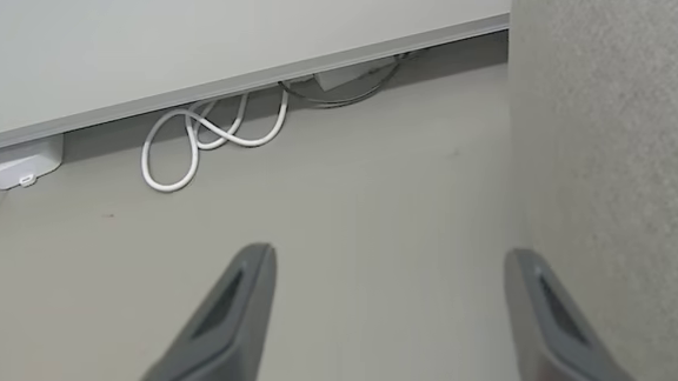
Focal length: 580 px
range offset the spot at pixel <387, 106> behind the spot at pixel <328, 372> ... 237mm
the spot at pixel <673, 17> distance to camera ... 184mm
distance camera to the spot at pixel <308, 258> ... 595mm
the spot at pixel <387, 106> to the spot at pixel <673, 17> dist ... 555mm
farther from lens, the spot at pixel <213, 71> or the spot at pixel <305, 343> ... the spot at pixel <213, 71>
